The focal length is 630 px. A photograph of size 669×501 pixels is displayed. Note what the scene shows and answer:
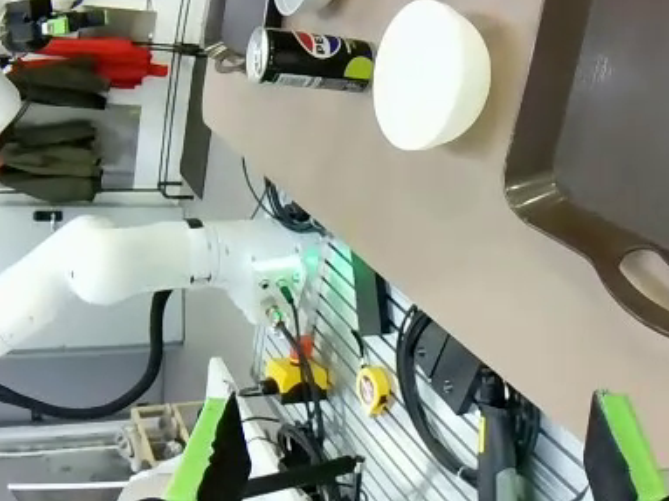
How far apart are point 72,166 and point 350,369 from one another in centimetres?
364.5

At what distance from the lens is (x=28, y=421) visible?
15.715 ft

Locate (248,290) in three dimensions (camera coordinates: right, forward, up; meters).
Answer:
(-0.141, 1.034, -0.066)

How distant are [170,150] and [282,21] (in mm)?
3913

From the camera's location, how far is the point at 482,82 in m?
0.422

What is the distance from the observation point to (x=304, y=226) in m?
1.019

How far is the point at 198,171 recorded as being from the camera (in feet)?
15.275

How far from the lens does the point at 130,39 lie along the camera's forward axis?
3.963m

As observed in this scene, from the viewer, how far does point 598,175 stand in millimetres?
359

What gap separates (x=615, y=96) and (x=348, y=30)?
14.12 inches

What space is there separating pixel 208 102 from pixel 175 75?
346.1cm

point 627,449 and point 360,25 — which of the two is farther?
point 360,25

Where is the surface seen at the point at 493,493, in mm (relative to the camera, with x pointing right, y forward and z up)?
(157, 599, -249)

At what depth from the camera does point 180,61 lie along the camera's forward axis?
13.928 feet

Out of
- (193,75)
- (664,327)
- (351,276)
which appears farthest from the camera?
(193,75)

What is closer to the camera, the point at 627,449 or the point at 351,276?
the point at 627,449

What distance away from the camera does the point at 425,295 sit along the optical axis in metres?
0.529

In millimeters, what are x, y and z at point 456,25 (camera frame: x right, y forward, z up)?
(81, 403, 152)

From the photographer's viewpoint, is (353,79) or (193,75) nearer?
(353,79)

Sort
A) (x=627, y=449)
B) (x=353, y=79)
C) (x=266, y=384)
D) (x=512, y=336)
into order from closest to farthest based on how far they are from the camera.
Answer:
1. (x=627, y=449)
2. (x=512, y=336)
3. (x=353, y=79)
4. (x=266, y=384)

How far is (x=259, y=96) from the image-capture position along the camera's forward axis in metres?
0.866

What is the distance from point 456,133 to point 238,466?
0.337 m

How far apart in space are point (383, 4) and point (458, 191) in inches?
8.57
